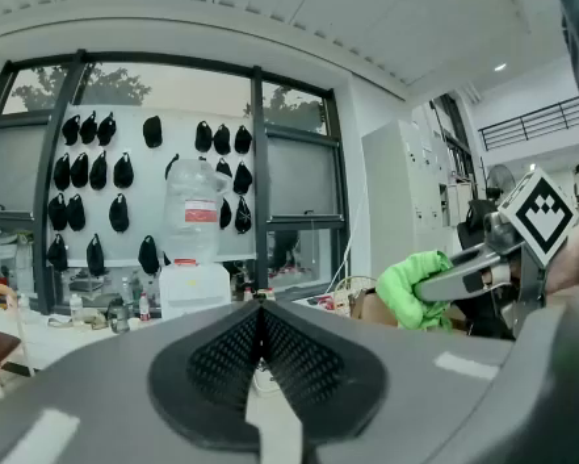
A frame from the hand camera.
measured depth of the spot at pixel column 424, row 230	5 ft
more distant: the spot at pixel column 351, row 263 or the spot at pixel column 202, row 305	the spot at pixel column 351, row 263
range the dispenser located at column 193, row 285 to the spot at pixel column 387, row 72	10 ft
